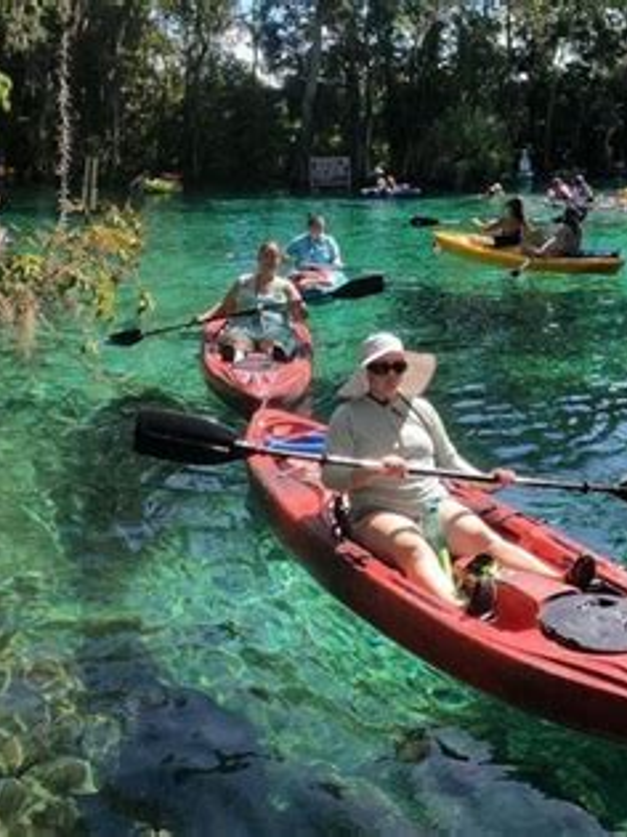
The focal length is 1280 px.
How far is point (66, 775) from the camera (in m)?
5.875
